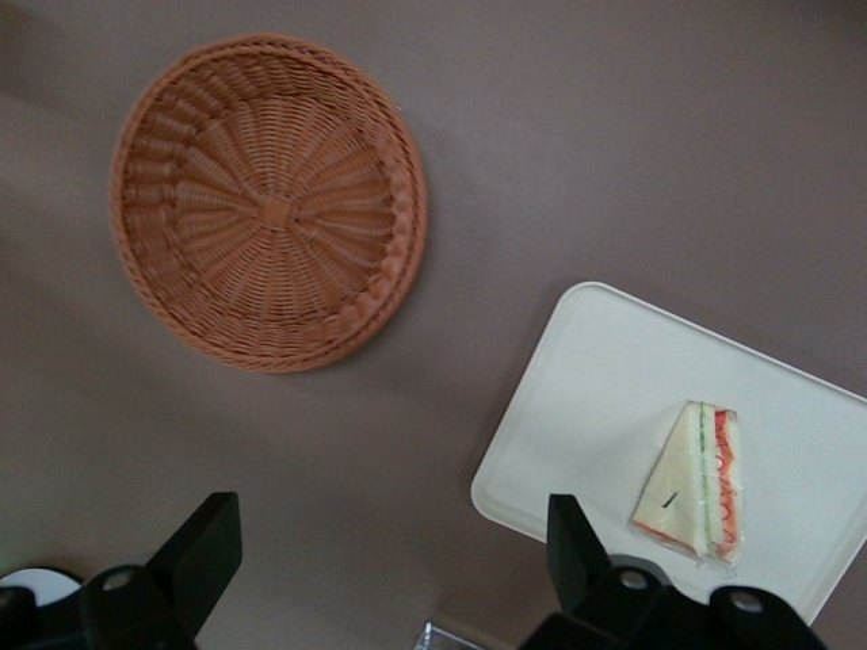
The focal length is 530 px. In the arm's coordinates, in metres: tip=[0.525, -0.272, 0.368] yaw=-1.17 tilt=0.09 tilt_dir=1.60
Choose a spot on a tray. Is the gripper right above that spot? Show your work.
Tray: pixel (615, 369)
Going straight down, the gripper lands at: (454, 335)
Error right in the image ≈ 0.158 m
Error up in the image ≈ -0.033 m
Image right, in the arm's axes = (cos(yaw), sin(yaw)) = (cos(-1.17), sin(-1.17)) = (0.390, -0.921)
Image up, in the arm's axes = (-sin(yaw), cos(yaw)) = (0.921, 0.390)
Move = error right × image right + error up × image up = 0.158 × (0.390, -0.921) + (-0.033) × (0.921, 0.390) = (0.031, -0.158) m
New position = tip + move = (0.525, -0.272) + (0.031, -0.158) = (0.556, -0.430) m
Distance to move = √(0.031² + (-0.158)²) = 0.161 m
Lined up (within 0.02 m)? 0.161 ≥ 0.02, so no
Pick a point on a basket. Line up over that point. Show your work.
Basket: pixel (268, 195)
Going straight down, the gripper lands at: (454, 335)
Error right in the image ≈ -0.175 m
Error up in the image ≈ 0.140 m
Image right, in the arm's axes = (cos(yaw), sin(yaw)) = (cos(-1.17), sin(-1.17)) = (0.390, -0.921)
Image up, in the arm's axes = (-sin(yaw), cos(yaw)) = (0.921, 0.390)
Move = error right × image right + error up × image up = -0.175 × (0.390, -0.921) + 0.140 × (0.921, 0.390) = (0.061, 0.216) m
New position = tip + move = (0.525, -0.272) + (0.061, 0.216) = (0.586, -0.056) m
Distance to move = √(0.061² + 0.216²) = 0.224 m
Lined up already (within 0.02 m)? 0.224 ≥ 0.02, so no
